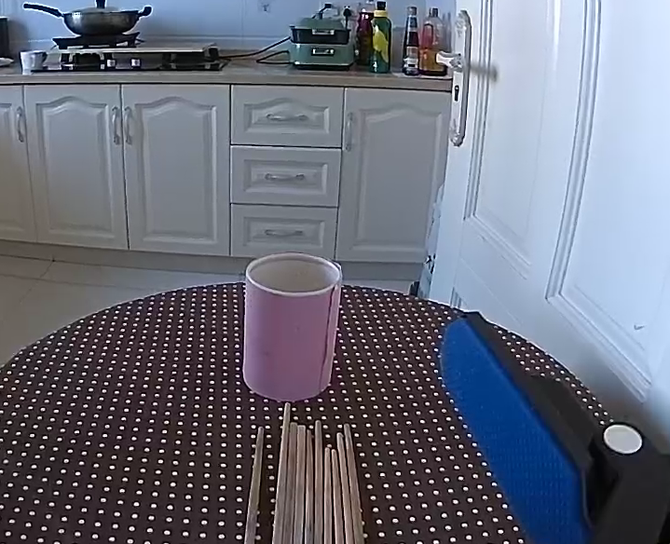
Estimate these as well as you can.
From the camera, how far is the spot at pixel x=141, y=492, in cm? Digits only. 38.7
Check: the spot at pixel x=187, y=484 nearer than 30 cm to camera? No.
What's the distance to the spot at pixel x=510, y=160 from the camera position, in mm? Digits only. 870
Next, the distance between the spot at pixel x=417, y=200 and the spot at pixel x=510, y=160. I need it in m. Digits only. 1.225
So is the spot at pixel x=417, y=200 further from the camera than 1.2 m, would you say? Yes.
